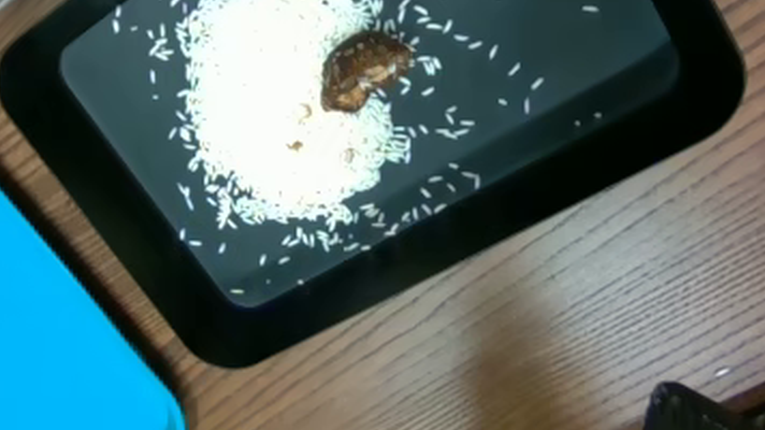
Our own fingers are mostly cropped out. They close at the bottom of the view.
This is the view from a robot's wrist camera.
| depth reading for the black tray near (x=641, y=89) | 30.5 cm. |
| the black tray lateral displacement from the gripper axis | 14.7 cm right. |
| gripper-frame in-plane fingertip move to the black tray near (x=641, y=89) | 14.7 cm right and 2.6 cm down. |
